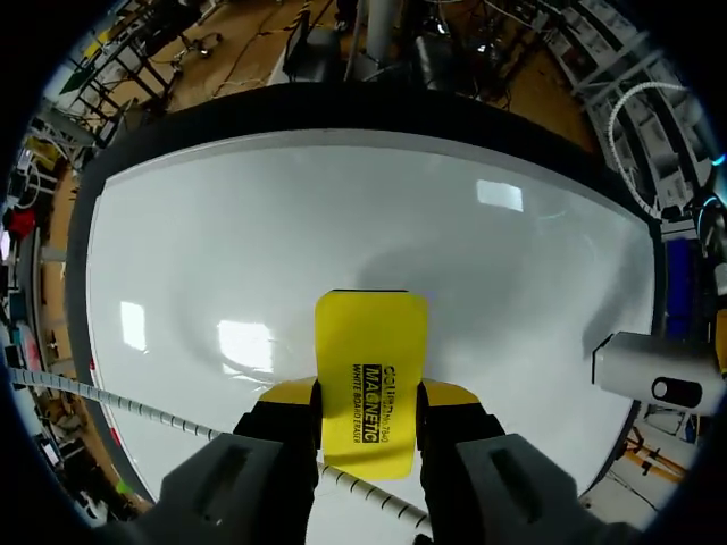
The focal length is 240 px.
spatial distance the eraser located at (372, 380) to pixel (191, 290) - 16.0 centimetres.
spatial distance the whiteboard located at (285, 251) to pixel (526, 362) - 21.6 centimetres.
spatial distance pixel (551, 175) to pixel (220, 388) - 36.0 centimetres.
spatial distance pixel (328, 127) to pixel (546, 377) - 29.6 centimetres.
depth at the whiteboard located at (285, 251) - 15.9 centimetres.
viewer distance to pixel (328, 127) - 16.3 centimetres.
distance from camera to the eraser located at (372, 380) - 9.2 centimetres.
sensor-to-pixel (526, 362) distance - 16.7 centimetres.
